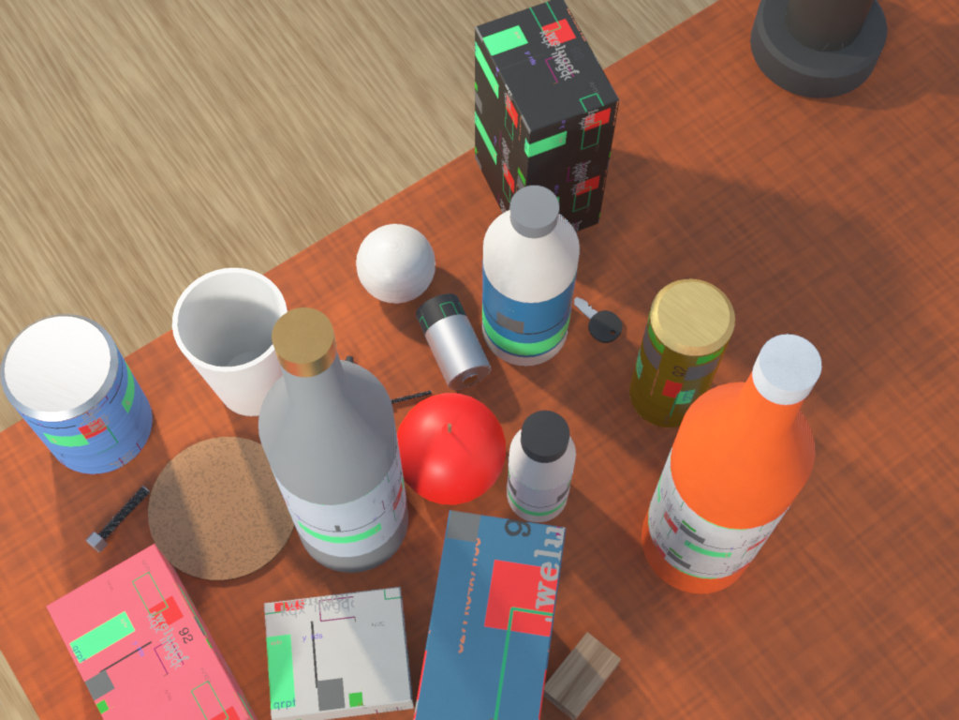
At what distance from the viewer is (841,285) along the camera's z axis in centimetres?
101.4

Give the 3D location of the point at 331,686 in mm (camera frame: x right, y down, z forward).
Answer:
(-93, 206, 867)

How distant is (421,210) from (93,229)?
951mm

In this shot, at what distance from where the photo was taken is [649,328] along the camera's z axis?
0.865 meters

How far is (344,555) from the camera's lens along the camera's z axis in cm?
88.6

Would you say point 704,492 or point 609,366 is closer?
point 704,492

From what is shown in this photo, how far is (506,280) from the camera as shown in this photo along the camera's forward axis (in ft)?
2.877

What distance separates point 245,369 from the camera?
2.864 ft

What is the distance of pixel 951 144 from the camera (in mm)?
1063

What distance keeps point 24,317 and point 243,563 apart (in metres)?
1.002

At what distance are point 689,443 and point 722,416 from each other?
3.4 cm

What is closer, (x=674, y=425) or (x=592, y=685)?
(x=592, y=685)

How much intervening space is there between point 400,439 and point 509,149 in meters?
0.212

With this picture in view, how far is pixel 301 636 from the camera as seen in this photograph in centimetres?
88.0

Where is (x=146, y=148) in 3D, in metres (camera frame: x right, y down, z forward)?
(-0.463, -0.294, 1.908)

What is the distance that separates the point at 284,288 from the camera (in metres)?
1.011
